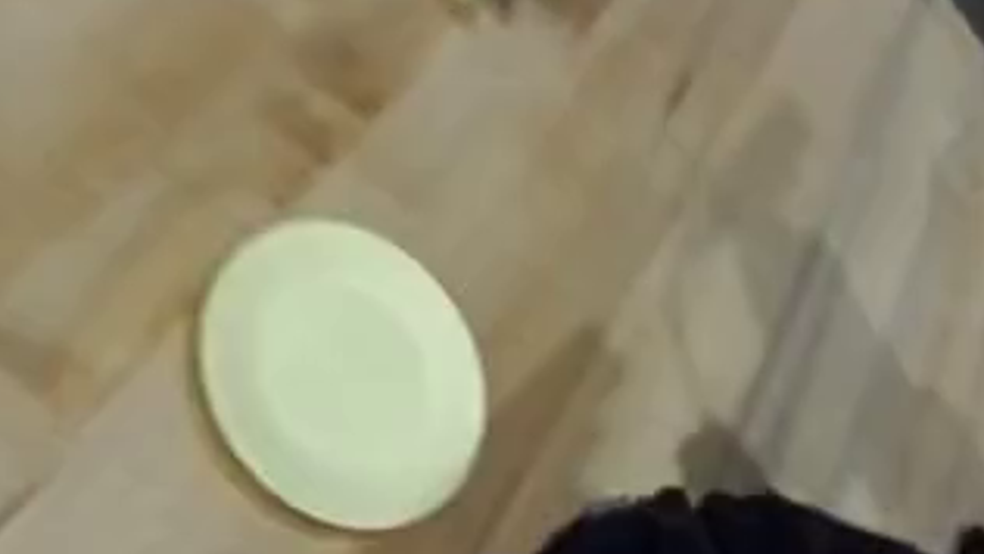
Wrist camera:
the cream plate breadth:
11.6 cm
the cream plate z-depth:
40.4 cm
